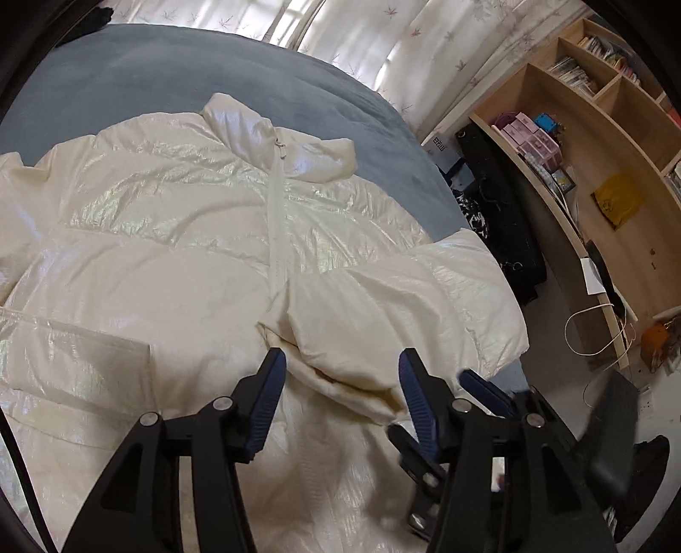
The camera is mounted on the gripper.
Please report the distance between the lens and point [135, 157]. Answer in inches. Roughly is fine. 7 in
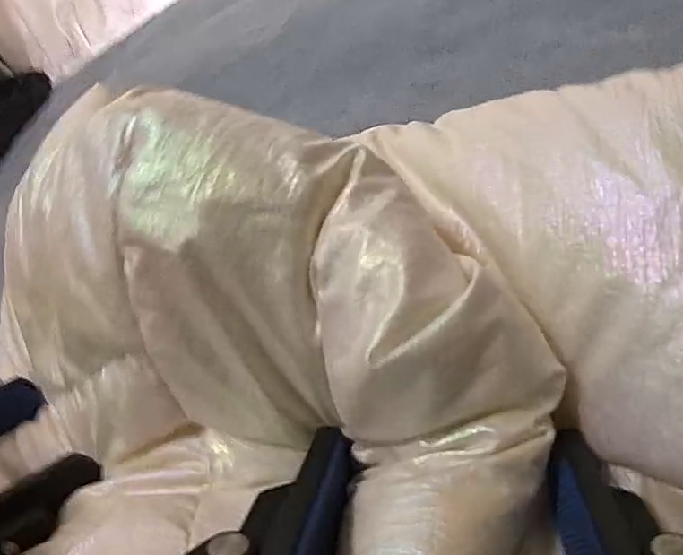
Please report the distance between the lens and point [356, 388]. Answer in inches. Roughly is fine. 4 in
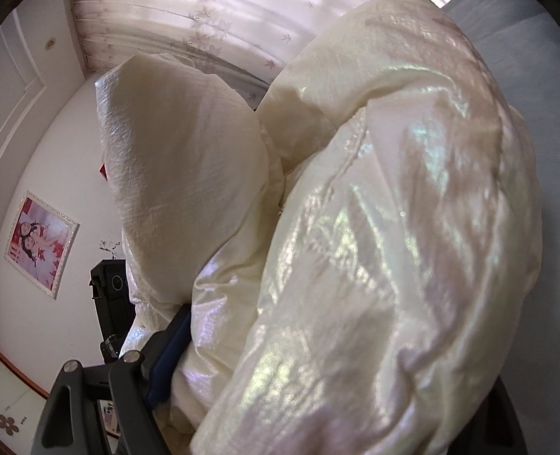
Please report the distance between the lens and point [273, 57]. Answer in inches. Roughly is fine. 40 in
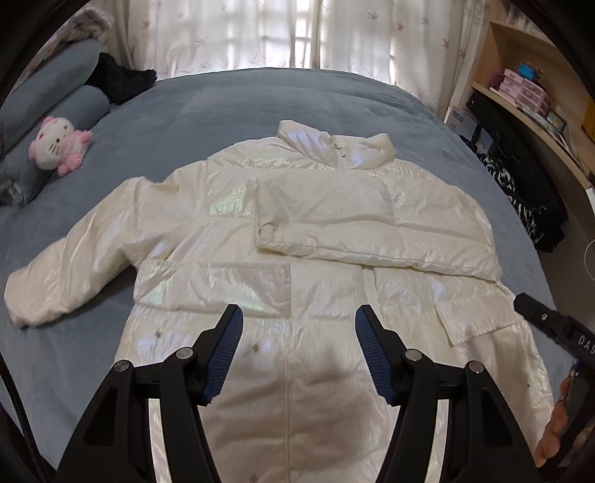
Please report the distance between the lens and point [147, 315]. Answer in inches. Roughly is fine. 8 in
